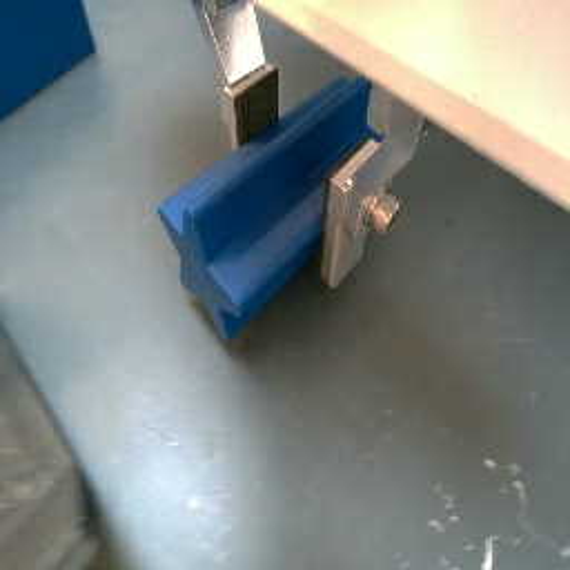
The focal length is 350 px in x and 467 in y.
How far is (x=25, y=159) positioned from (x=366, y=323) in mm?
178

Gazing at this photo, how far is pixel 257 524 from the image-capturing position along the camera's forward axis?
0.357 ft

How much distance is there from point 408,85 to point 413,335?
0.095m

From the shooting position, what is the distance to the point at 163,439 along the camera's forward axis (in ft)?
0.389

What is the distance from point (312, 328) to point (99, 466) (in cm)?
8.4

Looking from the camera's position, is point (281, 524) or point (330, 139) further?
point (330, 139)

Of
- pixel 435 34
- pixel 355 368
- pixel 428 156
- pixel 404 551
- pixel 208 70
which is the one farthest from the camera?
pixel 208 70

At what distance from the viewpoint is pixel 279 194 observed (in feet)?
0.405

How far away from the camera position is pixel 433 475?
0.119 meters

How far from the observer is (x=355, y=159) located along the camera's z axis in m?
0.107

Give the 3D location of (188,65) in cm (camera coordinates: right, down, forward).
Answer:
(-5.8, -10.5, 22.1)

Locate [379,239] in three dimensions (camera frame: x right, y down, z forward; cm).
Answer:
(4.8, -1.6, 16.5)

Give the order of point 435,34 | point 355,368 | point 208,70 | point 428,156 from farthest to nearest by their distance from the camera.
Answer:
point 208,70 → point 428,156 → point 355,368 → point 435,34

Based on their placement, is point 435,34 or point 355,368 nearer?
point 435,34

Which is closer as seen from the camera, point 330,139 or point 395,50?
point 395,50

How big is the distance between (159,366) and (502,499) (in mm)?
125

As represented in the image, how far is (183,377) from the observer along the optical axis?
129 mm

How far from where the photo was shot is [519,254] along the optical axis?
0.166 meters

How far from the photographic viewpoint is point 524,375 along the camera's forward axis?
13.8cm

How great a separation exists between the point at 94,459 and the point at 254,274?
7.1 cm

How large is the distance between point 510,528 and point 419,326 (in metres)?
0.059

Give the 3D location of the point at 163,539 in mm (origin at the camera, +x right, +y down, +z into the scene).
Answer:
(-35, 59, 105)

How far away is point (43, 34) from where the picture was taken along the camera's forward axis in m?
0.192
